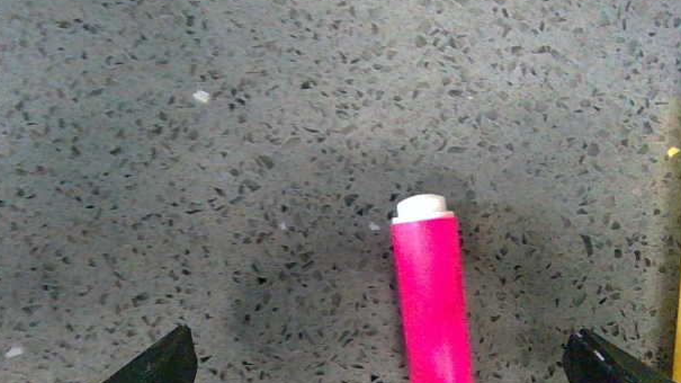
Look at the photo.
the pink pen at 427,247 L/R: right
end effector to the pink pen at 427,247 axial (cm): 0.8
